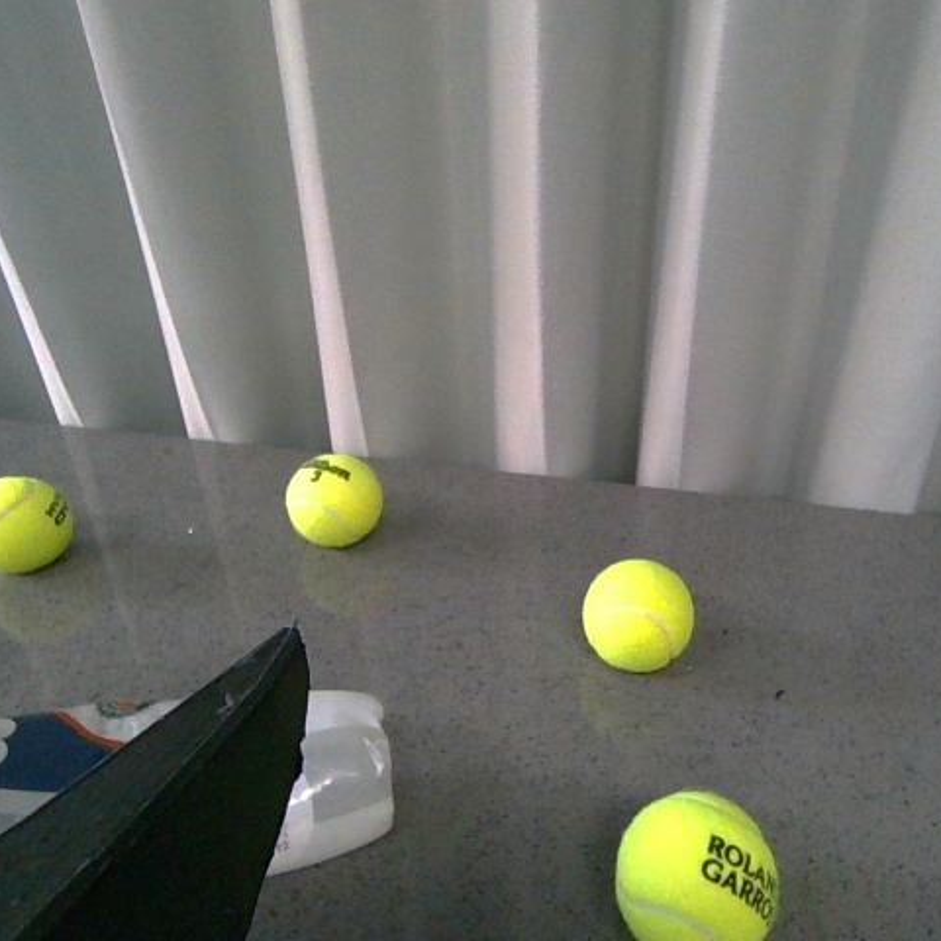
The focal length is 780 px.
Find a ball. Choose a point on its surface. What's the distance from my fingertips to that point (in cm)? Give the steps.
Where the fingertips would meet: at (618, 655), depth ~ 10.0 cm
Ball: at (698, 873), depth ~ 29.9 cm
Forward = object depth - fingertip depth = 29.9 - 10.0 = 19.9 cm
Right of the fingertips ~ 4.7 cm
Down from the fingertips ~ 12.9 cm
Total distance = sqrt(forward**2 + right**2 + down**2) = sqrt(19.9**2 + 4.7**2 + 12.9**2) = 24.2 cm
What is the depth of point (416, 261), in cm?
63.7
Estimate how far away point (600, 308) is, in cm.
62.8
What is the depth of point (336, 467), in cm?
57.3
